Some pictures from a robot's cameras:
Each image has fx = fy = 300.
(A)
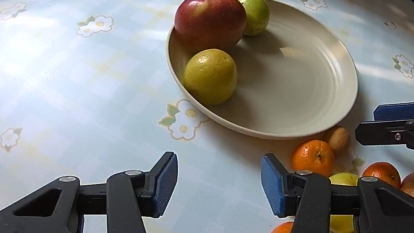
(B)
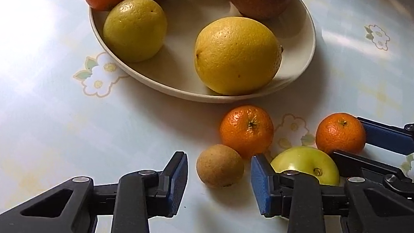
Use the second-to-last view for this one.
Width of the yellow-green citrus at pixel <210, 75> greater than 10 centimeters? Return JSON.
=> {"answer": false}
